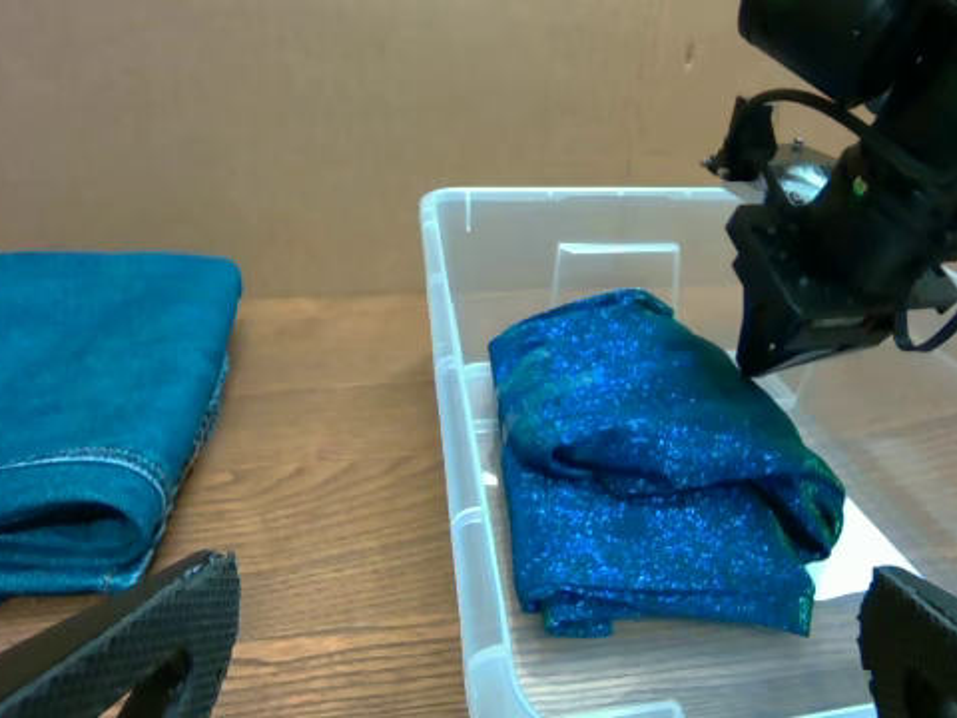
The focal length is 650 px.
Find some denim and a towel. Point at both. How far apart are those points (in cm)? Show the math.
Denim: at (68, 361), depth ≈ 36.8 cm
Towel: at (674, 499), depth ≈ 29.3 cm
Difference across the image ≈ 33.8 cm
Depth difference = 36.8 − 29.3 = 7.5 cm
Straight-line distance = √(difference across the image² + depth difference²) = √(33.8² + 7.5²) = 34.6 cm
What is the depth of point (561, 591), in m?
0.256
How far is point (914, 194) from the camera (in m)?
0.248
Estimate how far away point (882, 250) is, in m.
0.266
